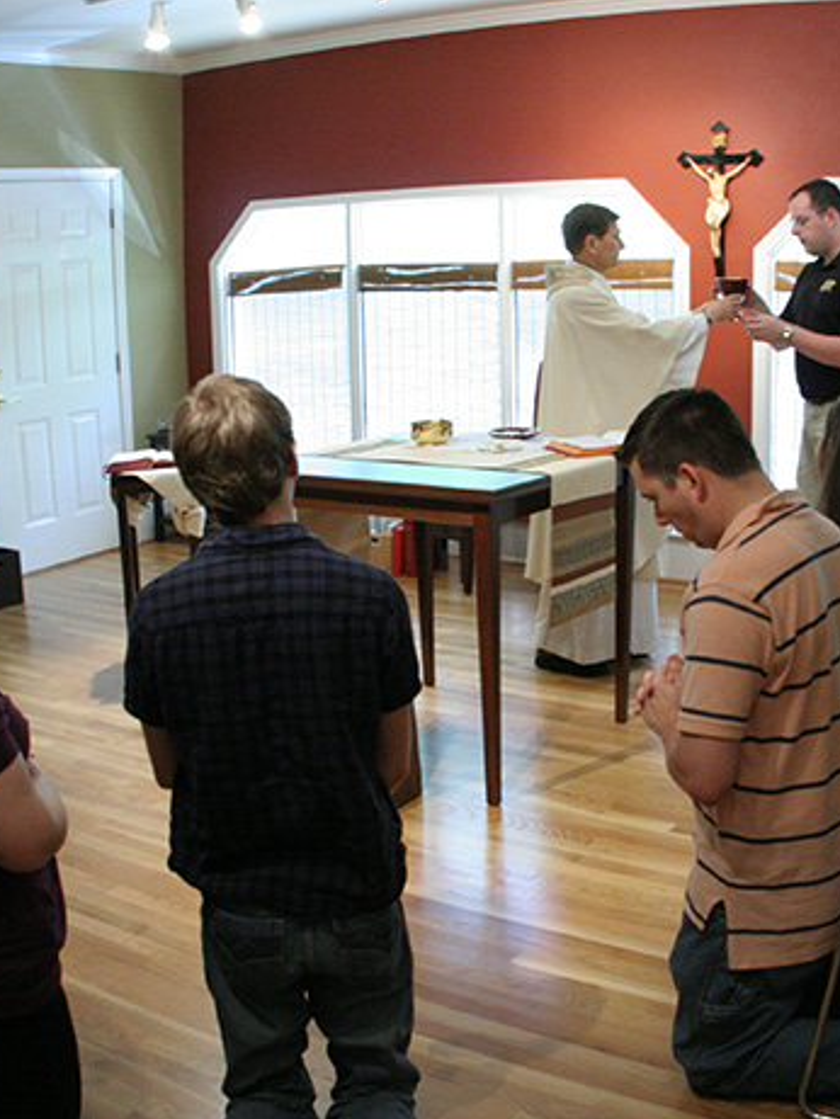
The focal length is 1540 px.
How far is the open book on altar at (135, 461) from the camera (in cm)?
562.1
